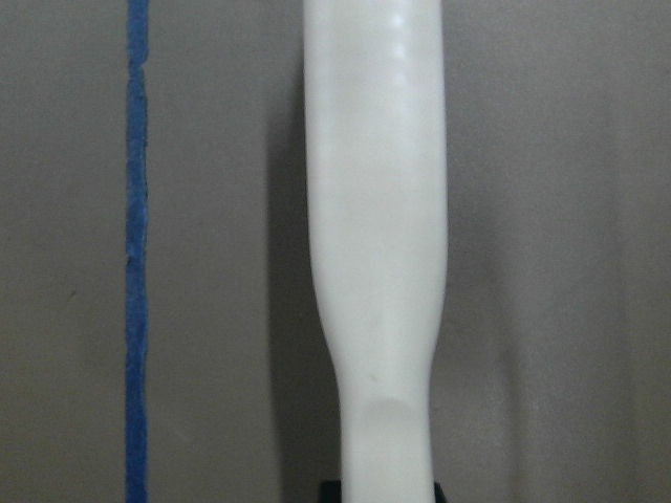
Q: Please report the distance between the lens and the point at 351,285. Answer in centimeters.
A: 12.7 centimeters, roughly.
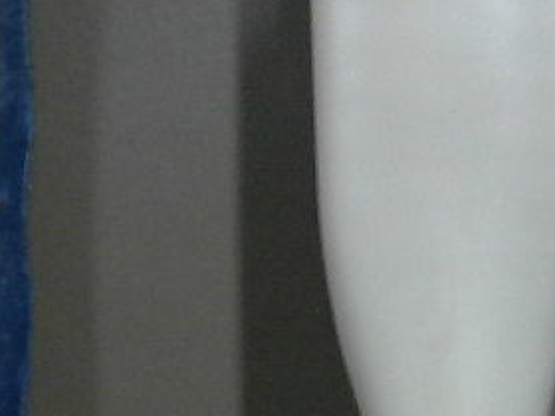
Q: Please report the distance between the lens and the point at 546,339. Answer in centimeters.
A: 12.7 centimeters, roughly.
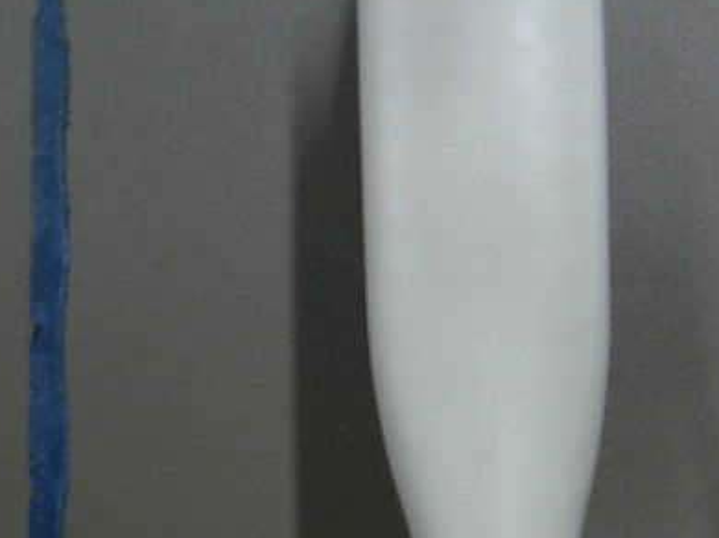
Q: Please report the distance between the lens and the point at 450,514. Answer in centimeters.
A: 12.2 centimeters, roughly.
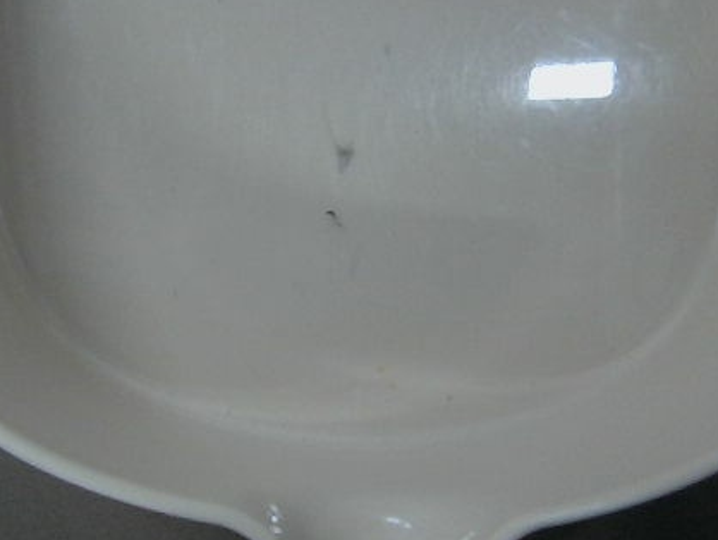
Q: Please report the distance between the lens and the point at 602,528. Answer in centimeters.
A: 20.1 centimeters, roughly.
